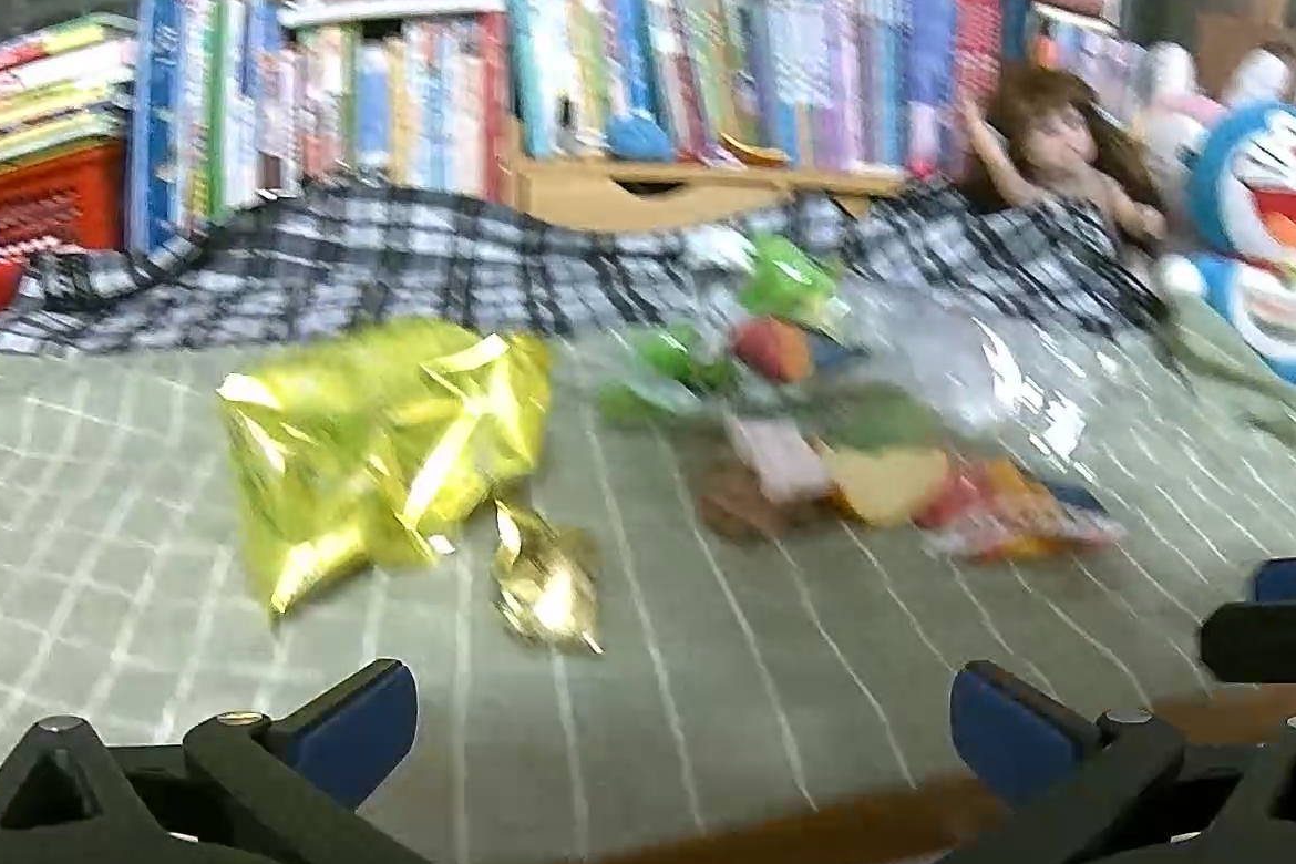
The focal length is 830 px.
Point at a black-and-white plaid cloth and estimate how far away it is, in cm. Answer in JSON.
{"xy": [429, 257], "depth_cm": 67.5}
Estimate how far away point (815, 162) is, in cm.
75.7
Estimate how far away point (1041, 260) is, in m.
0.690
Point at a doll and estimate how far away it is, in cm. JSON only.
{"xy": [1060, 145], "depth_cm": 65.7}
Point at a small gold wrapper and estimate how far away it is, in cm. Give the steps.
Position in the image: (546, 589)
Edge pixels: (496, 580), (595, 573)
Size in the image = √((595 - 496)² + (580 - 573)²) = 99 px
Real size ≈ 3.3 cm
Depth = focal length · real size / size in the image = 830 · 3.3 / 99 = 27.7 cm
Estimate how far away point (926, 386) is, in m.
0.390
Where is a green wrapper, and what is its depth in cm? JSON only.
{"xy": [783, 283], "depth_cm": 42.0}
